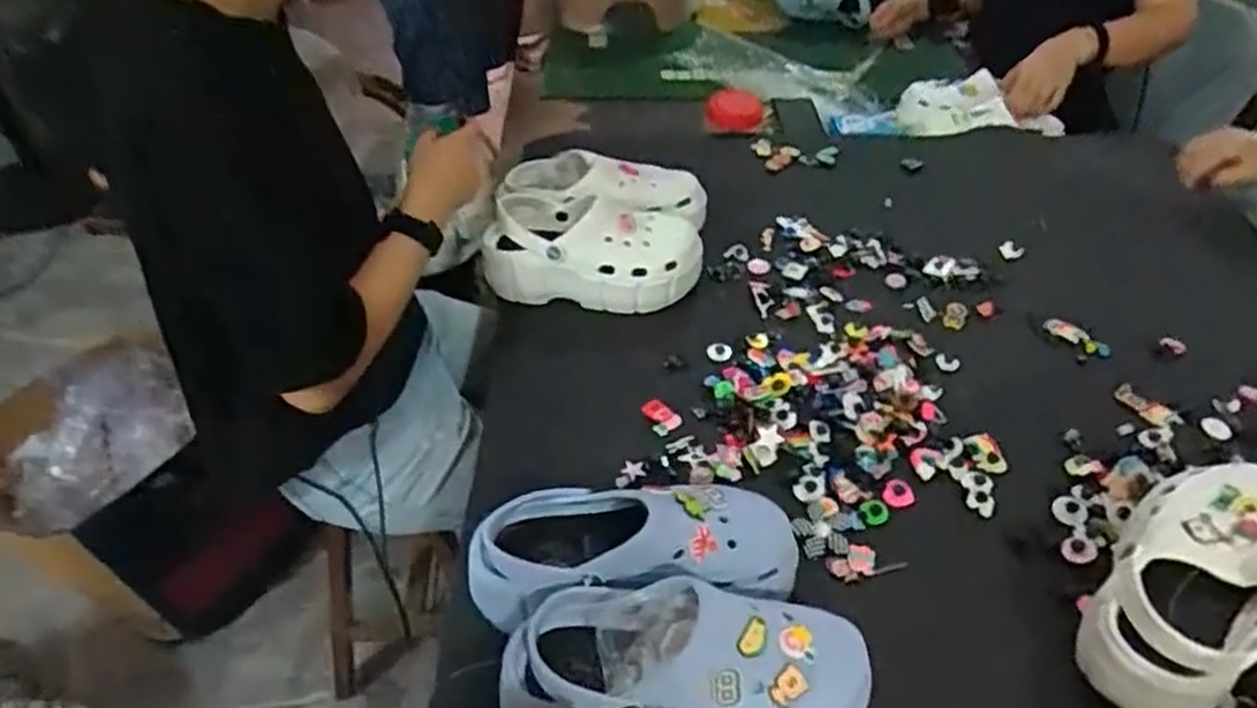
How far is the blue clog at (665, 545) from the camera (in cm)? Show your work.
Edges: (467, 568), (793, 528)
True size ≈ 25.8 cm
Apparent size = √((793 − 467)² + (568 − 528)²) = 328 px
Focal length ≈ 810 px
Distance = focal length × true size ÷ apparent size = 810 × 25.8 ÷ 328 = 63.7 cm
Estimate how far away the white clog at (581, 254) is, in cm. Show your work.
Edges: (482, 242), (702, 264)
True size ≈ 25.8 cm
Apparent size = √((702 − 482)² + (264 − 242)²) = 221 px
Distance = focal length × true size ÷ apparent size = 810 × 25.8 ÷ 221 = 94.6 cm
